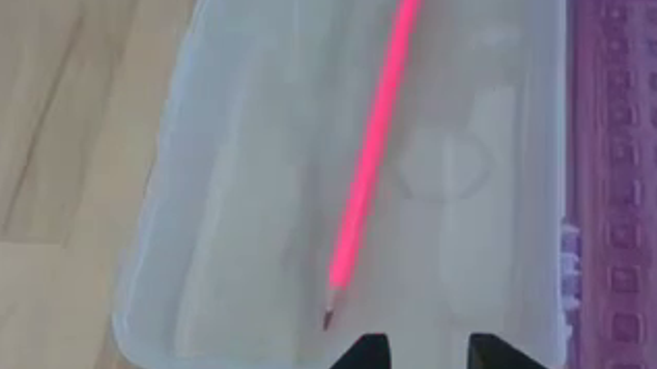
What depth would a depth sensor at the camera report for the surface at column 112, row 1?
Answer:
Around 31.0 cm
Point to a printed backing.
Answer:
Can't see any printed backing
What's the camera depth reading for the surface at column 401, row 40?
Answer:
Around 28.0 cm
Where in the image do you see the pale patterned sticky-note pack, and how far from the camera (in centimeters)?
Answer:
Pale patterned sticky-note pack not found
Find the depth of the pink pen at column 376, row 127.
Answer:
Around 26.2 cm
